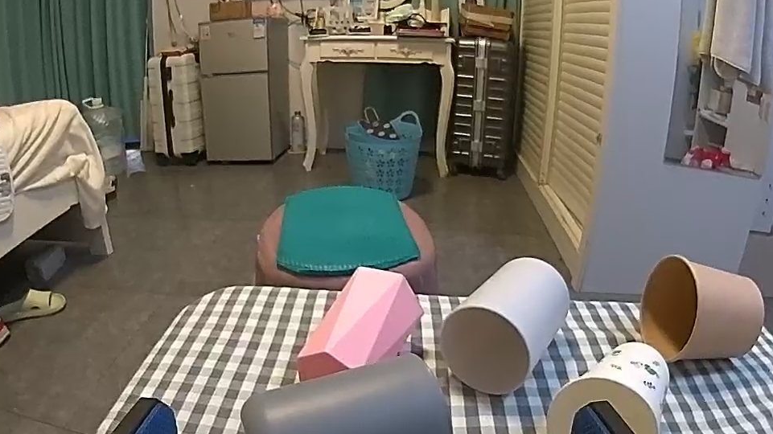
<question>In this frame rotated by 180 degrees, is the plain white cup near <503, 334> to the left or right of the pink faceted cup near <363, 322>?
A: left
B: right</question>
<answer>A</answer>
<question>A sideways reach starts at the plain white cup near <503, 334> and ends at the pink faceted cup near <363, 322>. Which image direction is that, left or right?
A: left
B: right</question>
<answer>A</answer>
